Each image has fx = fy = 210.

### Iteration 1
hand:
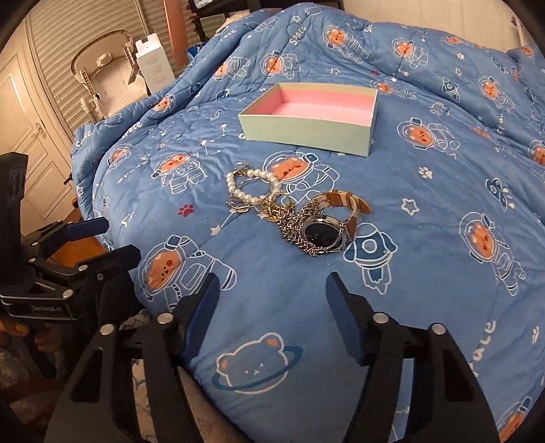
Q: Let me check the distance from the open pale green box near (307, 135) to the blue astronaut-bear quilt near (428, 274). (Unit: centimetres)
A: 23
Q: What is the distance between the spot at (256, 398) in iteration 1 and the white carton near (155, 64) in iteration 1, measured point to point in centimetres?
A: 97
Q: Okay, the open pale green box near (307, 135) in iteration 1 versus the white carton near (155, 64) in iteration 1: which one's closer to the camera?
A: open pale green box

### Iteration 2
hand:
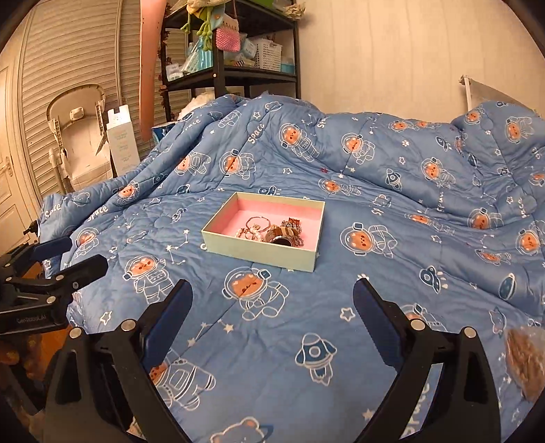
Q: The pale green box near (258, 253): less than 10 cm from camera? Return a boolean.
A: False
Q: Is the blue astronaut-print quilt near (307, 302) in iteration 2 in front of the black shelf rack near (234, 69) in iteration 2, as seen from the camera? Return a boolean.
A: True

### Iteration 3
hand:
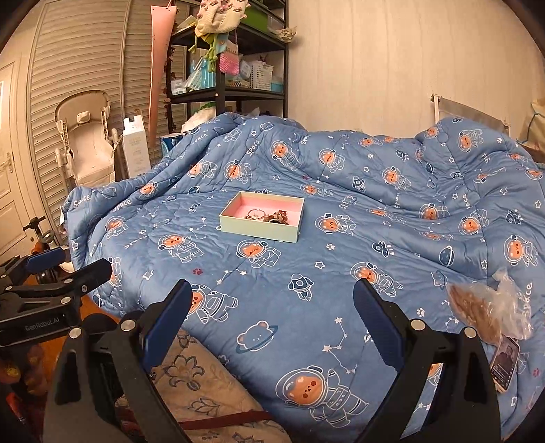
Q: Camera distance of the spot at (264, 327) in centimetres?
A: 30
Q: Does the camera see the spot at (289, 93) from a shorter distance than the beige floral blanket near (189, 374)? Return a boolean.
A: False
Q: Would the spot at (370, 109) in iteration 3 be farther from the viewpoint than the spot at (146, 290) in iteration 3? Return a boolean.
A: True
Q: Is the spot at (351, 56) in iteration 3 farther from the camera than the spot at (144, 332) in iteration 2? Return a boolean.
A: True
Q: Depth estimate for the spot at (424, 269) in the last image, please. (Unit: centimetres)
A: 40
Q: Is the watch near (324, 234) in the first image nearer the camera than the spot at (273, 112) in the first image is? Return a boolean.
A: True
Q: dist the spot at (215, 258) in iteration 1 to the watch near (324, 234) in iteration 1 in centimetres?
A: 10
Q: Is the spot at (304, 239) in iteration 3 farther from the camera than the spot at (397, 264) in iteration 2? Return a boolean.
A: True
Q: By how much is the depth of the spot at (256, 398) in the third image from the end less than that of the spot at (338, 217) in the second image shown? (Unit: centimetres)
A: 32
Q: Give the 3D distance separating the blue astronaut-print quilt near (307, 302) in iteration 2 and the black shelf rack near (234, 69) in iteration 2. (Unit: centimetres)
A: 101
